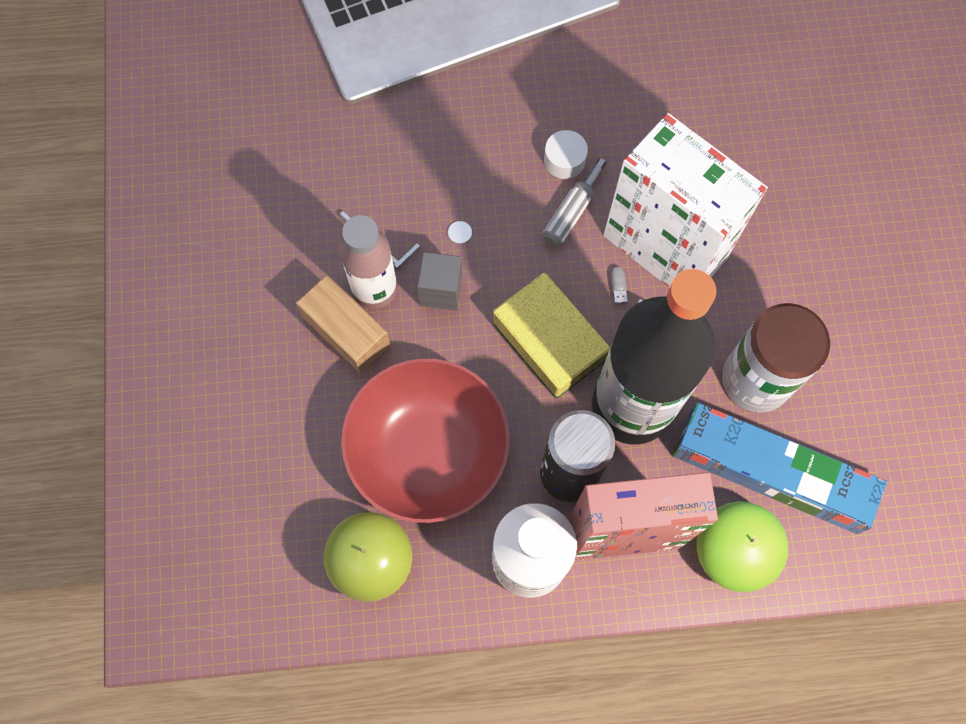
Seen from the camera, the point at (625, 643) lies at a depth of 155.1 centimeters.
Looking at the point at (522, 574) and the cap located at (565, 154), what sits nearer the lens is the point at (522, 574).
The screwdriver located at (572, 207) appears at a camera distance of 105.5 centimeters.
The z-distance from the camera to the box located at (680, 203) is 90.6 centimeters.
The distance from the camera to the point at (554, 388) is 100.0 centimeters.
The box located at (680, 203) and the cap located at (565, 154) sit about 19.6 centimeters from each other.
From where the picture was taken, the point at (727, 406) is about 102.0 centimeters away.
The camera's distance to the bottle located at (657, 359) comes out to 80.8 centimeters.
